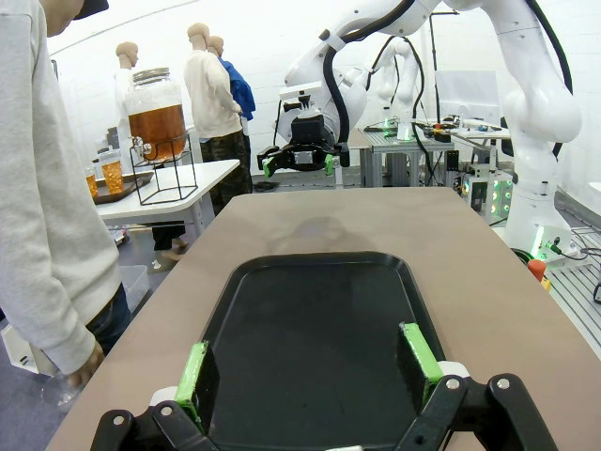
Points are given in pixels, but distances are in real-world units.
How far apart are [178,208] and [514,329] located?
0.806m

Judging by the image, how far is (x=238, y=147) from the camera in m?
2.310

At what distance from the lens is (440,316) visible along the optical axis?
0.397m

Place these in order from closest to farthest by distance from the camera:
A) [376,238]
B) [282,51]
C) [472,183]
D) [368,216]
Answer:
[376,238], [368,216], [472,183], [282,51]

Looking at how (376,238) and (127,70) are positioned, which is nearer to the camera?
(376,238)

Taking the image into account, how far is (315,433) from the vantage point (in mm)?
267

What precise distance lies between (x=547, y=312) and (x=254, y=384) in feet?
1.251

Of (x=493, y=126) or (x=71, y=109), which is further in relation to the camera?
(x=71, y=109)

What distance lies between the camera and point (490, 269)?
0.480 meters

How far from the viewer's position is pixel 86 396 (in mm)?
296

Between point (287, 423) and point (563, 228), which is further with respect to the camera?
point (563, 228)

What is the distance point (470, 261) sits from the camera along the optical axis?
50.6cm

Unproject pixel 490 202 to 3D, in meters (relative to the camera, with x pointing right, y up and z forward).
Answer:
(1.473, 0.335, 2.455)

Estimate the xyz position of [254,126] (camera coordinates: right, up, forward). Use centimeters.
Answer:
(-64.6, 140.8, 386.1)

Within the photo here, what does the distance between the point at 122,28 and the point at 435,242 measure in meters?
4.524

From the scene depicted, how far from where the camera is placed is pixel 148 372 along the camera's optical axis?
1.108 ft

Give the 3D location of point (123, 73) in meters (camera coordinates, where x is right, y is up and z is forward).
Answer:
(-1.261, 1.164, 1.878)

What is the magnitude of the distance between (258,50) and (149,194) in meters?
3.188

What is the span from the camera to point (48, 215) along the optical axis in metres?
0.389

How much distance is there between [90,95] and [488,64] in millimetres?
5191

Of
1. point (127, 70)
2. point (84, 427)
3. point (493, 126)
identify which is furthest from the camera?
point (493, 126)

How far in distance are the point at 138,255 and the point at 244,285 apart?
2440 millimetres

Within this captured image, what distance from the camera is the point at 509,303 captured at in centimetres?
39.9
